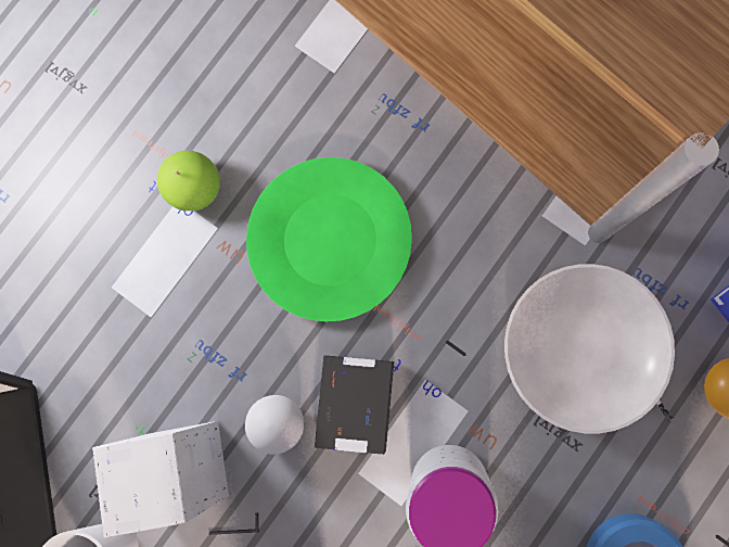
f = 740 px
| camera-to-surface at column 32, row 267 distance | 0.80 m |
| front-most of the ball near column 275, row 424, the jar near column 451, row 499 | the jar |
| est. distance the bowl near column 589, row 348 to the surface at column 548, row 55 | 0.31 m |
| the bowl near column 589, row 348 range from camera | 0.73 m |
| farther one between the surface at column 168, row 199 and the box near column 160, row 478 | the surface at column 168, row 199 |
